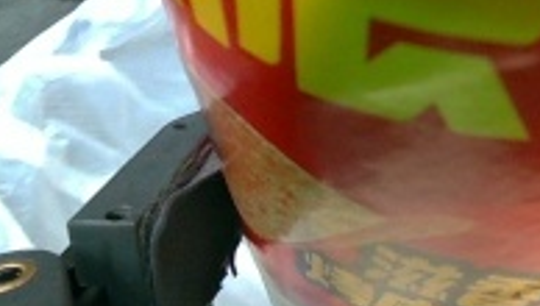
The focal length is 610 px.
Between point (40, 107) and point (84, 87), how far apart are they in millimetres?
20

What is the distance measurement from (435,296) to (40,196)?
0.675 ft

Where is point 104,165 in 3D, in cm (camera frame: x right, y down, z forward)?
(-6.9, 0.5, 28.4)

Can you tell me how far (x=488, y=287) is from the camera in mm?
59

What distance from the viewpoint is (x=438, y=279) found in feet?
0.19

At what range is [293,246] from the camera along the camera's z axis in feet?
0.22

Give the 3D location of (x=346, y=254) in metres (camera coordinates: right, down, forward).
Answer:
(0.008, 0.010, 0.061)

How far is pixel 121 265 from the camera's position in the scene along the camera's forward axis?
7.7 centimetres

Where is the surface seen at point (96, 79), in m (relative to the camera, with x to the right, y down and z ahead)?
(-0.068, -0.030, 0.262)

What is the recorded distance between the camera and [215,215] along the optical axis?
0.289 feet

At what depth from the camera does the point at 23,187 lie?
23.4 centimetres

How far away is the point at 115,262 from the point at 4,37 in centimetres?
160.5

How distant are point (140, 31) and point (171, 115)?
5.2 centimetres

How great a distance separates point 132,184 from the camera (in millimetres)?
83

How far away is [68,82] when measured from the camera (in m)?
0.25

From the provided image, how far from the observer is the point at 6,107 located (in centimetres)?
23.5
